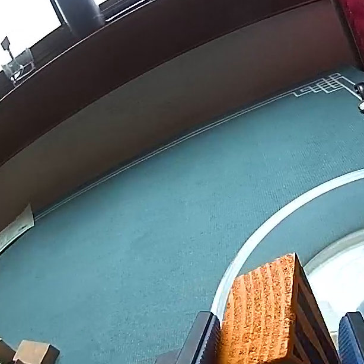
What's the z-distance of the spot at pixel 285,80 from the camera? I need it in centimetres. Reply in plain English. The z-distance from the camera to the spot at pixel 285,80 is 62.2 cm.
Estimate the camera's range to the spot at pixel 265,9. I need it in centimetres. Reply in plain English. The spot at pixel 265,9 has a depth from the camera of 58.1 cm.
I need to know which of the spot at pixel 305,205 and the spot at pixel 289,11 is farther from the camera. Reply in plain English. Comparing the spot at pixel 289,11 and the spot at pixel 305,205, the more distant object is the spot at pixel 289,11.
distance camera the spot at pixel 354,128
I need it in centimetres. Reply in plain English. The scene depth at the spot at pixel 354,128 is 38.2 cm.
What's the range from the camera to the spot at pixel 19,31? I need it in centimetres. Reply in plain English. The distance from the camera to the spot at pixel 19,31 is 73.1 cm.
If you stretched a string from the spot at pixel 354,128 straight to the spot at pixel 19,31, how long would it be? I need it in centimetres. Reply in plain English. A string stretched from the spot at pixel 354,128 to the spot at pixel 19,31 would measure 73.4 cm.
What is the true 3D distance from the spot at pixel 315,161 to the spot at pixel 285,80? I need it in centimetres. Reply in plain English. In the real scene, the spot at pixel 315,161 and the spot at pixel 285,80 are separated by 30.6 cm, point to point.
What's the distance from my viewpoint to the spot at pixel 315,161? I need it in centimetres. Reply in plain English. In this image, the depth of the spot at pixel 315,161 is roughly 36.6 cm.
